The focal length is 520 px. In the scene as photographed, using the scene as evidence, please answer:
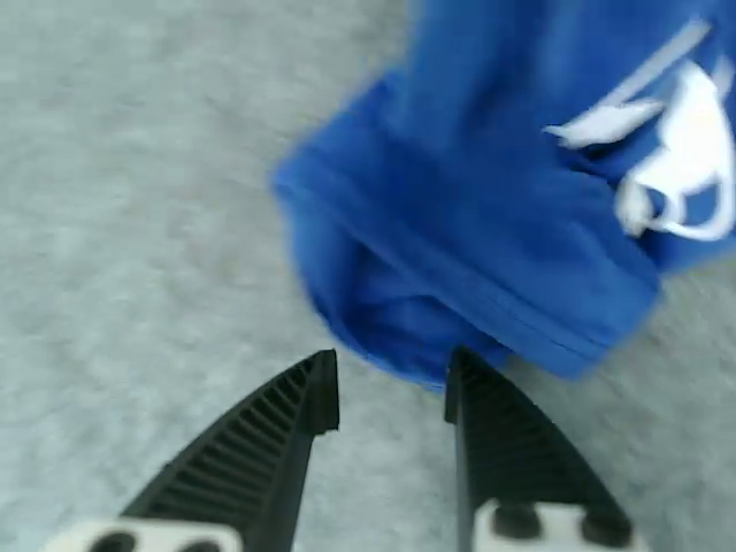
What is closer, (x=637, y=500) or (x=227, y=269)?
(x=637, y=500)

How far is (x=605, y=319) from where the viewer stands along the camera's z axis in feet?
0.561

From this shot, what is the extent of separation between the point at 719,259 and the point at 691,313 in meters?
0.022

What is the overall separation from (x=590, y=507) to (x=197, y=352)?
0.616ft

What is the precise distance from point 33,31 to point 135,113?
2.98 inches

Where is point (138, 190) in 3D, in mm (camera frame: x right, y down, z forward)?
(-105, -40, 241)

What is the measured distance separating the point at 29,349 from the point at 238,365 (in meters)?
0.107

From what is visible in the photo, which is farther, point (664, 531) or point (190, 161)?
point (190, 161)

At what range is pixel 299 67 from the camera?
228 millimetres

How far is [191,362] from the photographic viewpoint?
232mm

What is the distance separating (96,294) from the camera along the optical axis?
0.243 meters

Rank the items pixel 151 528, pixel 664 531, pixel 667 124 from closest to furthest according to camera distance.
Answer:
pixel 151 528, pixel 667 124, pixel 664 531

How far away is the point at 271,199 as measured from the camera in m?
0.227

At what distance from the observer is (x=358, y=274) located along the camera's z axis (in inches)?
7.87

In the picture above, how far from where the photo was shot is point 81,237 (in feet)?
0.807

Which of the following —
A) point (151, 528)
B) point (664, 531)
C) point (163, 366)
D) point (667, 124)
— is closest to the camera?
point (151, 528)

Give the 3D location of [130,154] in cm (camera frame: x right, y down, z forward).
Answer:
(-10.9, -5.7, 24.3)

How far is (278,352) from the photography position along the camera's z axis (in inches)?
8.83

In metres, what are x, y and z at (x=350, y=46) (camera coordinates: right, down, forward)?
(-0.007, -0.099, 0.224)

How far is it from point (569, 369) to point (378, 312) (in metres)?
0.072

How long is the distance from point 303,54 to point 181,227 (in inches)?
3.70

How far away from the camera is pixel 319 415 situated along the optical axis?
12.1 centimetres
